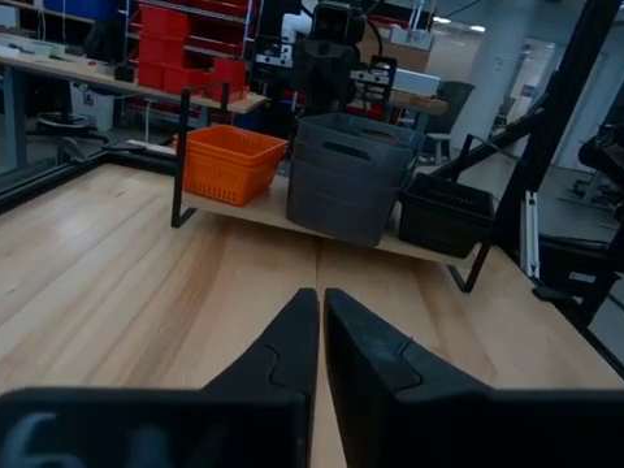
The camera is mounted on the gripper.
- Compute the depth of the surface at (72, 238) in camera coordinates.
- 47.5 cm.
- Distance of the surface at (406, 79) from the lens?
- 227.2 cm.
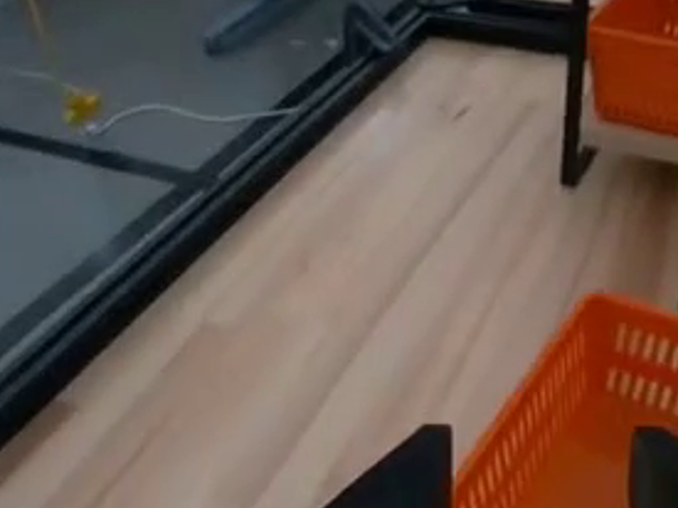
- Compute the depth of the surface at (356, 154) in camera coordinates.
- 61.2 cm.
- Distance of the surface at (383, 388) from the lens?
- 41.4 cm.
